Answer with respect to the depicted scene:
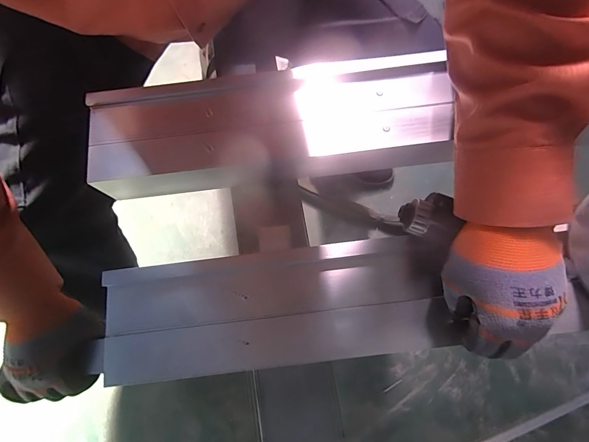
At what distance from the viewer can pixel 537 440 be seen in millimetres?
840

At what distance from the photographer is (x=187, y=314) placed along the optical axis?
355mm

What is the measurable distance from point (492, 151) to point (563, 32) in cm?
8.2

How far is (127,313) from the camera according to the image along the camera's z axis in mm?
355

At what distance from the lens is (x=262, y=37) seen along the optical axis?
1.548 feet

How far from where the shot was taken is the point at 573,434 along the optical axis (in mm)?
836

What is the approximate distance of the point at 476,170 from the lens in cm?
26.6

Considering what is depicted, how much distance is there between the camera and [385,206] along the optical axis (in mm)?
961

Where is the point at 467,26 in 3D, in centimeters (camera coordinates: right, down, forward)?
(12.8, -14.3, 23.7)

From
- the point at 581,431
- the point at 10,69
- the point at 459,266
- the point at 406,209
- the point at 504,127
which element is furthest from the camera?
the point at 581,431

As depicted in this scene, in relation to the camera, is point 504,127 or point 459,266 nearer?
point 504,127

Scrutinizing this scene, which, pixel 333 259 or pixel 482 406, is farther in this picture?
pixel 482 406

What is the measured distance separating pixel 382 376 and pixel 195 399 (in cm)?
49.4

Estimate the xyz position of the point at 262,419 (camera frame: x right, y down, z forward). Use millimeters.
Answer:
(-39, 237, 384)

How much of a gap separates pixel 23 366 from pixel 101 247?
0.707ft

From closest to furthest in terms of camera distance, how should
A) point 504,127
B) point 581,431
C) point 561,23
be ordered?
point 561,23 → point 504,127 → point 581,431

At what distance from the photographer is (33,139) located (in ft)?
1.301

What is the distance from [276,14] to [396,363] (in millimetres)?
835

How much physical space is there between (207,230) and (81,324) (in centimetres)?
58.4

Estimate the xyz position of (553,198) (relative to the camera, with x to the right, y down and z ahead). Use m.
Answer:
(0.191, -0.016, 0.237)

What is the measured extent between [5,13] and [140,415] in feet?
2.899

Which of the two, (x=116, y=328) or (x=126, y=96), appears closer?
(x=116, y=328)

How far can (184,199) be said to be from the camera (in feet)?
3.210
